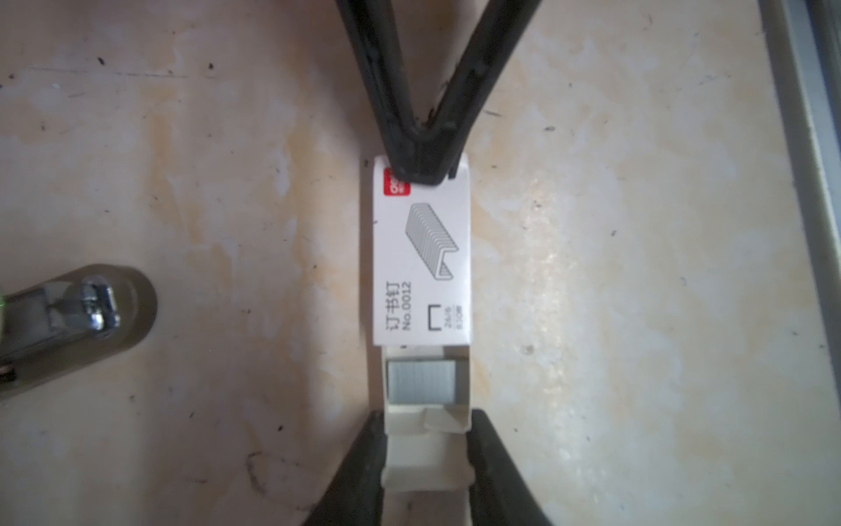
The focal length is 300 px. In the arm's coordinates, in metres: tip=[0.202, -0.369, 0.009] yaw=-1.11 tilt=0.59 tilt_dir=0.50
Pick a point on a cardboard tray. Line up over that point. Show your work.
Cardboard tray: pixel (427, 455)
Spot straight below the gripper: (424, 430)
Offset right in the picture ≈ 0.001 m
Offset up in the picture ≈ -0.004 m
Picture right, in the arm's axes = (cos(yaw), sin(yaw)) = (cos(-1.11), sin(-1.11)) = (0.445, -0.896)
Picture up, in the arm's axes = (-sin(yaw), cos(yaw)) = (0.896, 0.445)
Move = offset right × picture right + offset up × picture up = 0.001 × (0.445, -0.896) + (-0.004) × (0.896, 0.445) = (-0.003, -0.003) m
New position = tip + move = (0.202, -0.369) + (-0.003, -0.003) = (0.199, -0.372) m
Length of the move = √((-0.003)² + (-0.003)²) = 0.004 m
Already lined up (within 0.02 m)? 0.004 < 0.02, so yes
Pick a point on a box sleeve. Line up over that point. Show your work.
Box sleeve: pixel (421, 254)
Spot straight below the gripper: (424, 430)
Offset right in the picture ≈ 0.000 m
Offset up in the picture ≈ 0.051 m
Picture right, in the arm's axes = (cos(yaw), sin(yaw)) = (cos(-1.11), sin(-1.11)) = (0.445, -0.896)
Picture up, in the arm's axes = (-sin(yaw), cos(yaw)) = (0.896, 0.445)
Move = offset right × picture right + offset up × picture up = 0.000 × (0.445, -0.896) + 0.051 × (0.896, 0.445) = (0.046, 0.023) m
New position = tip + move = (0.202, -0.369) + (0.046, 0.023) = (0.248, -0.346) m
Length of the move = √(0.046² + 0.023²) = 0.051 m
Already lined up (within 0.02 m)? 0.051 ≥ 0.02, so no
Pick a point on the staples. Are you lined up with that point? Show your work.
Staples: pixel (421, 380)
Spot straight below the gripper: (424, 430)
Offset right in the picture ≈ -0.001 m
Offset up in the picture ≈ 0.016 m
Picture right, in the arm's axes = (cos(yaw), sin(yaw)) = (cos(-1.11), sin(-1.11)) = (0.445, -0.896)
Picture up, in the arm's axes = (-sin(yaw), cos(yaw)) = (0.896, 0.445)
Move = offset right × picture right + offset up × picture up = -0.001 × (0.445, -0.896) + 0.016 × (0.896, 0.445) = (0.014, 0.008) m
New position = tip + move = (0.202, -0.369) + (0.014, 0.008) = (0.216, -0.361) m
Length of the move = √(0.014² + 0.008²) = 0.016 m
Lined up (within 0.02 m)? 0.016 < 0.02, so yes
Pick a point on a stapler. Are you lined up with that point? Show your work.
Stapler: pixel (97, 303)
Spot straight below the gripper: (424, 430)
Offset right in the picture ≈ -0.100 m
Offset up in the picture ≈ 0.039 m
Picture right, in the arm's axes = (cos(yaw), sin(yaw)) = (cos(-1.11), sin(-1.11)) = (0.445, -0.896)
Picture up, in the arm's axes = (-sin(yaw), cos(yaw)) = (0.896, 0.445)
Move = offset right × picture right + offset up × picture up = -0.100 × (0.445, -0.896) + 0.039 × (0.896, 0.445) = (-0.010, 0.107) m
New position = tip + move = (0.202, -0.369) + (-0.010, 0.107) = (0.192, -0.262) m
Length of the move = √((-0.010)² + 0.107²) = 0.107 m
Lined up (within 0.02 m)? 0.107 ≥ 0.02, so no
